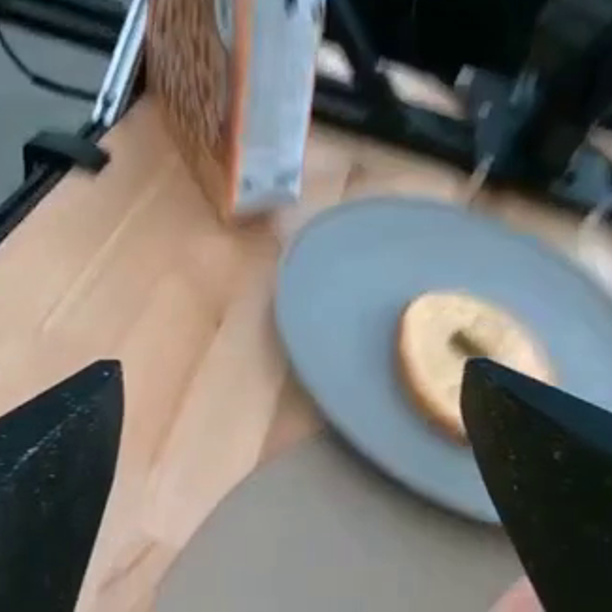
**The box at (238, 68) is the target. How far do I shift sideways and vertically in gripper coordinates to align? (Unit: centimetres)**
left 1.3 and up 4.4

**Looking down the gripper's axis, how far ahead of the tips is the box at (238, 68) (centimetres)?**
28.7

